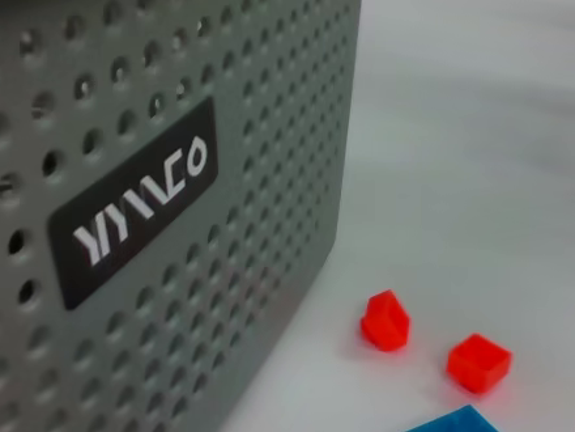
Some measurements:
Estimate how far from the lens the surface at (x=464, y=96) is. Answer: I'd estimate 50.6 centimetres.
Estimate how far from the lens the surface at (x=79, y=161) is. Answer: I'd estimate 14.3 centimetres.
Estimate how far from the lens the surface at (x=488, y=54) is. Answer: I'd estimate 57.9 centimetres.
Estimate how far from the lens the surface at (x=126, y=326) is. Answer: I'd estimate 16.9 centimetres.
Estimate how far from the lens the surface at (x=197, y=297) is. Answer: I'd estimate 19.8 centimetres.
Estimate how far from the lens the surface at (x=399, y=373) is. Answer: I'd estimate 27.5 centimetres.
